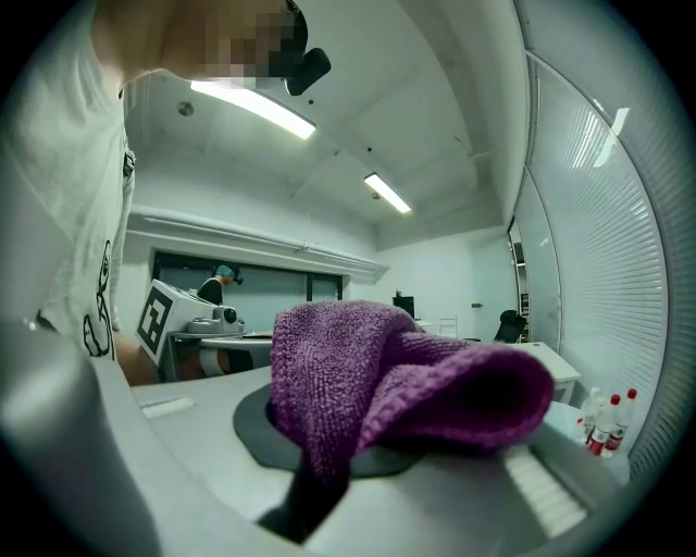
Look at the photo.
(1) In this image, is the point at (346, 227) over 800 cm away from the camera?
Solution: No.
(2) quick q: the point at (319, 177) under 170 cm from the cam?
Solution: No.
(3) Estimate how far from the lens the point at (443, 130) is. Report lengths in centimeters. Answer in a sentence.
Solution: From the viewpoint of this photo, the point at (443, 130) is 165.6 cm away.
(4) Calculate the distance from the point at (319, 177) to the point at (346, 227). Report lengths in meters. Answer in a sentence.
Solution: distance from the point at (319, 177) to the point at (346, 227) is roughly 1.340 m
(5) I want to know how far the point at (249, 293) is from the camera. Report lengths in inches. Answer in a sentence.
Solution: From the lens, the point at (249, 293) is about 102.5 in away.
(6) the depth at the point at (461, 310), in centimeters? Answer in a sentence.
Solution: The point at (461, 310) appears at a camera distance of 288.2 cm.
